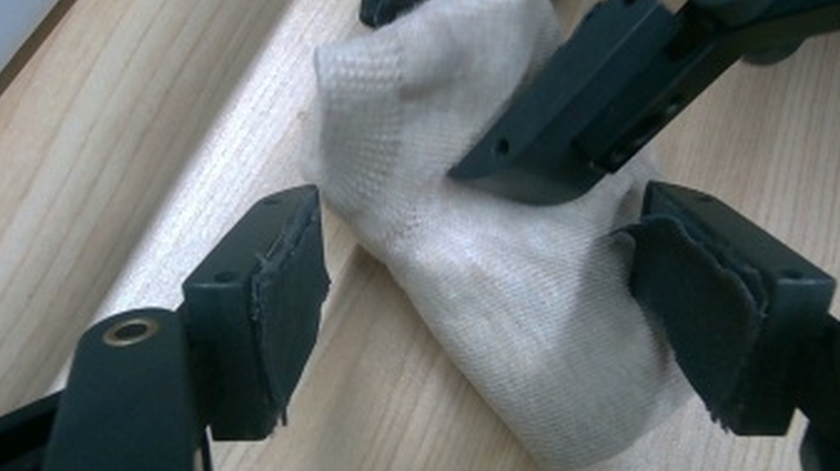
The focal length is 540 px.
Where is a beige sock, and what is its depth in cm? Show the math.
Pixel: (502, 270)
Edge pixels: (393, 20), (639, 436)
Span in pixels = √((639 − 393)² + (436 − 20)²) = 483 px
Actual span ≈ 8.1 cm
Distance from the camera = focal length × actual span / span in pixels = 540 × 8.1 / 483 = 9.1 cm
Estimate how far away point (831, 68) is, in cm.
14.7
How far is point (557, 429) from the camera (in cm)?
9.3
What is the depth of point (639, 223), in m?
0.10
